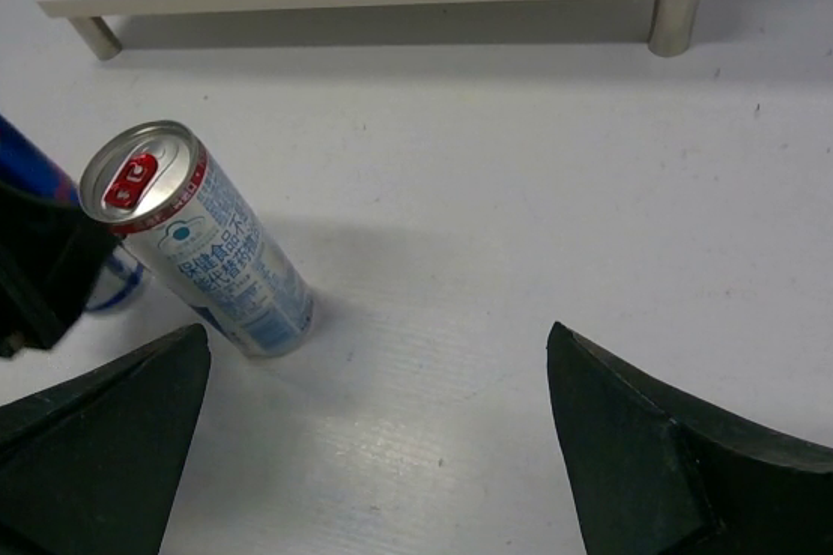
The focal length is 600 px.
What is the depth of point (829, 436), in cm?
24.7
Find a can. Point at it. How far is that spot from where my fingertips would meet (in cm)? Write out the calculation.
Where the fingertips would meet: pixel (375, 343), depth ≈ 14.9 cm
Can: pixel (154, 182), depth ≈ 22.6 cm
Ahead = object depth - fingertip depth = 22.6 - 14.9 = 7.7 cm
Right of the fingertips ≈ -8.7 cm
Down from the fingertips ≈ -5.2 cm
Total distance = sqrt(ahead^2 + right^2 + down^2) = sqrt(7.7^2 + (-8.7)^2 + (-5.2)^2) = 12.7 cm
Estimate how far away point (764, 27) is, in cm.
36.7
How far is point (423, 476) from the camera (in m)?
0.28
